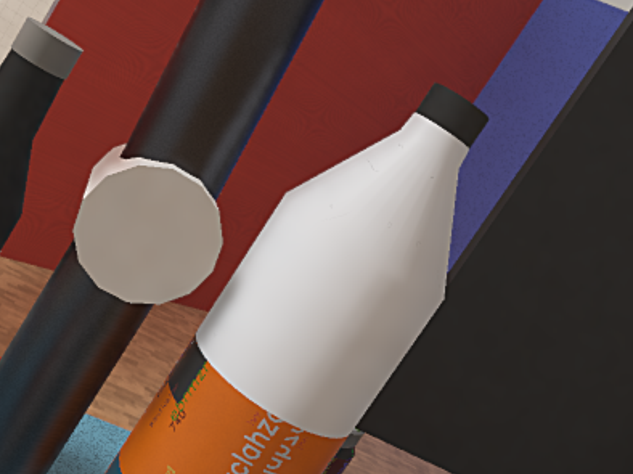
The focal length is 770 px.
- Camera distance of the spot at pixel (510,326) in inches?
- 17.7 inches
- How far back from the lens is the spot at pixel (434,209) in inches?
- 13.0 inches
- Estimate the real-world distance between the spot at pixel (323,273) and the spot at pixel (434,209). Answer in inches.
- 2.2 inches
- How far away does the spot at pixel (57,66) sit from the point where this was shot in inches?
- 15.4 inches
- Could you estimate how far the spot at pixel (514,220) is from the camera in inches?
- 16.8 inches
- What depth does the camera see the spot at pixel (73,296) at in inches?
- 13.3 inches
